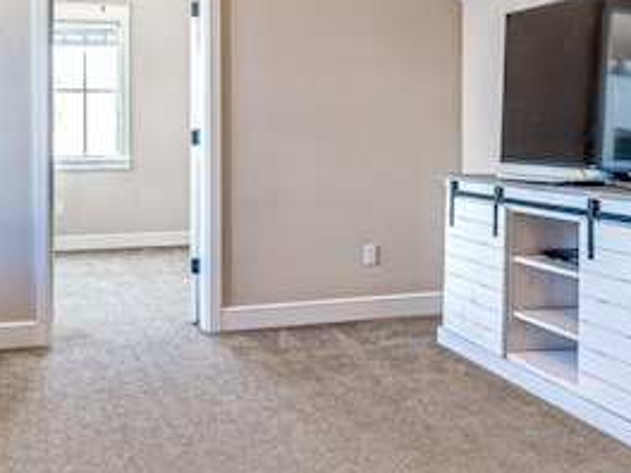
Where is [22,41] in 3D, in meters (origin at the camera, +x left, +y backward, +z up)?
(1.53, -4.00, 1.02)

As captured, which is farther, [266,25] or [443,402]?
[266,25]

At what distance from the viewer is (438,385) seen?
147 inches

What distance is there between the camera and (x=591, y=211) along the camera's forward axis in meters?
3.26

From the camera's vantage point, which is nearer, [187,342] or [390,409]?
[390,409]

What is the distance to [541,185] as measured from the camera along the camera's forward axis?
11.8 ft

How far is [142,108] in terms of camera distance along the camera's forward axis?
7621mm

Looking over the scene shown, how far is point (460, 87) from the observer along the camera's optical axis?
505 cm

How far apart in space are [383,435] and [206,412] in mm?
739

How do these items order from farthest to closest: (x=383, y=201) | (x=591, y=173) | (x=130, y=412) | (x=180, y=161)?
(x=180, y=161) → (x=383, y=201) → (x=591, y=173) → (x=130, y=412)

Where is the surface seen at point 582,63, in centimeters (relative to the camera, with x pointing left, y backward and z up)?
(-122, -372, 81)

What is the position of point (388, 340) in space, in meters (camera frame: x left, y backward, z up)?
(-0.39, -4.46, -0.55)

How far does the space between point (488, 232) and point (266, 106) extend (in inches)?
58.5

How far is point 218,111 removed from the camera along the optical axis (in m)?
4.43

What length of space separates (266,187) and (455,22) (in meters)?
1.62

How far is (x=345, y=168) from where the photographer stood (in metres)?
4.82

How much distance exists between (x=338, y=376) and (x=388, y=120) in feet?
5.81

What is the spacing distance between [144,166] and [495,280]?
463cm

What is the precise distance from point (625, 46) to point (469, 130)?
1603mm

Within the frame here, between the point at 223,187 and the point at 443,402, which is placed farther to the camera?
the point at 223,187

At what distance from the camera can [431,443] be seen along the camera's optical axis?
3.06m

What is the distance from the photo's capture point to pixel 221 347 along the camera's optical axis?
4.28 m

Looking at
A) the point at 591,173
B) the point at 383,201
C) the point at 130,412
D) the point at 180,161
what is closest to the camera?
the point at 130,412
